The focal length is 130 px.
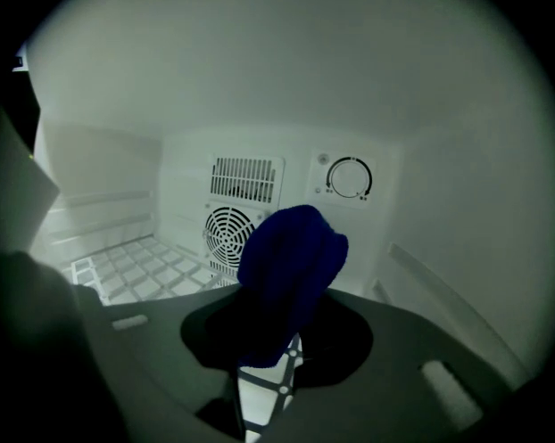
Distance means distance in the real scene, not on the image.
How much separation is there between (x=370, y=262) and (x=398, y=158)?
112 mm

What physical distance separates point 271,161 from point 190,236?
169mm

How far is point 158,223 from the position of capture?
0.207 metres

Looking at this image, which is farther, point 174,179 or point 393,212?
point 174,179

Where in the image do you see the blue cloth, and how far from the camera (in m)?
[291, 259], 0.074 m

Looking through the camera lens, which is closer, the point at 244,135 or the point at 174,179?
the point at 244,135

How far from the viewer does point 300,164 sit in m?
0.129

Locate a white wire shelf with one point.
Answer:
(144, 263)

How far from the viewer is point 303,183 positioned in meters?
0.133

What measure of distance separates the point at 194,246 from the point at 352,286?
0.234 metres

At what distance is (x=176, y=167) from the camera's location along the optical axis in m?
0.170

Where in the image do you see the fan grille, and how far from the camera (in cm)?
[228, 233], 16.1 cm

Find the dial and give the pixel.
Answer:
(349,179)

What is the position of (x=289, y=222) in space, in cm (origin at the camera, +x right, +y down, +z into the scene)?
(0.8, 0.1, 8.5)

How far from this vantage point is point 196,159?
0.518 ft

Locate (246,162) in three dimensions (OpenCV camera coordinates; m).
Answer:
(-0.035, -0.066, 0.143)

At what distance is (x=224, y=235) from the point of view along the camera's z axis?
0.165 m

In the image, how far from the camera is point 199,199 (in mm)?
172

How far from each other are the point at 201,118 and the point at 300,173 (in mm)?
137

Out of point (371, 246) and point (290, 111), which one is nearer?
point (290, 111)

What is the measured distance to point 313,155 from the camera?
12.3 cm
